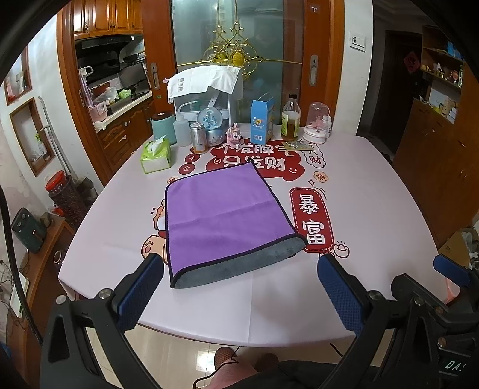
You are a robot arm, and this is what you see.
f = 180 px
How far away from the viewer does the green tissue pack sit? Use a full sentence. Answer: The photo places the green tissue pack at a depth of 22.4 inches.
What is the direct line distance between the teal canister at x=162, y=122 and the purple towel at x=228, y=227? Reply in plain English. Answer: Straight-line distance, the teal canister at x=162, y=122 to the purple towel at x=228, y=227: 20.6 inches.
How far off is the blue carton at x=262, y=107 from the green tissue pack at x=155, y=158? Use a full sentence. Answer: Going straight from the green tissue pack at x=155, y=158 to the blue carton at x=262, y=107 covers 16.2 inches.
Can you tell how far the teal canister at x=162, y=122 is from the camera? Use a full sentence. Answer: From where the picture was taken, the teal canister at x=162, y=122 is about 25.4 inches away.
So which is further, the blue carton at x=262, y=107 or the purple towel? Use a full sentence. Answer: From the camera's viewpoint, the farther of the blue carton at x=262, y=107 and the purple towel is the blue carton.
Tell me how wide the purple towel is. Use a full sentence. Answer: The span of the purple towel from edge to edge is 11.5 inches.
